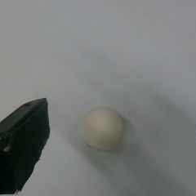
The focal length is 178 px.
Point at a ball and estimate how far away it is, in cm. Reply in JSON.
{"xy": [102, 127], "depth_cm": 15.2}
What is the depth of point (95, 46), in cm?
23.0
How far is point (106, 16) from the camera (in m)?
0.249
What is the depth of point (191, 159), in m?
0.174
